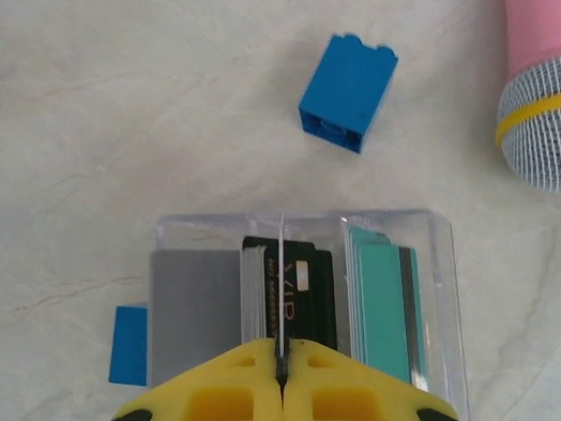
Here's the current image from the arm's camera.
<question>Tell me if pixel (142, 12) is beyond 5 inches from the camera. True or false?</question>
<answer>True</answer>
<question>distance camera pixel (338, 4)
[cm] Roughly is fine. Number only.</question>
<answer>22</answer>
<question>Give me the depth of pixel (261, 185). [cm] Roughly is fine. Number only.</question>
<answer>21</answer>
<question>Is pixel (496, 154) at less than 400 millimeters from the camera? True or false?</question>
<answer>True</answer>
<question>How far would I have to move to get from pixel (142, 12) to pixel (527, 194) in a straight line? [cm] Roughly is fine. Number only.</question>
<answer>22</answer>
